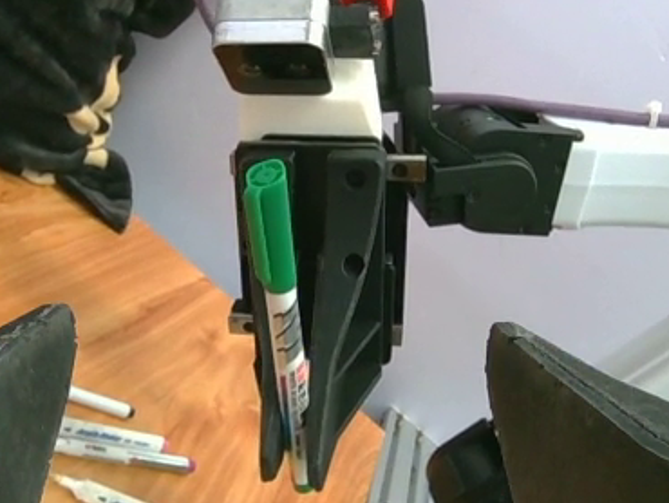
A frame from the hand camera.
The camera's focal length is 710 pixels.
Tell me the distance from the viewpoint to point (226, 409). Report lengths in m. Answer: 0.595 m
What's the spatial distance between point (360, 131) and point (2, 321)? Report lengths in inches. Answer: 13.0 in
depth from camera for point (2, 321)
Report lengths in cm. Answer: 48.4 cm
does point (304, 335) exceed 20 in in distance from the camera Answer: no
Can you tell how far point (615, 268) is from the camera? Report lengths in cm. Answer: 76.8 cm
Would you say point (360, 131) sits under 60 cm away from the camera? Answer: yes
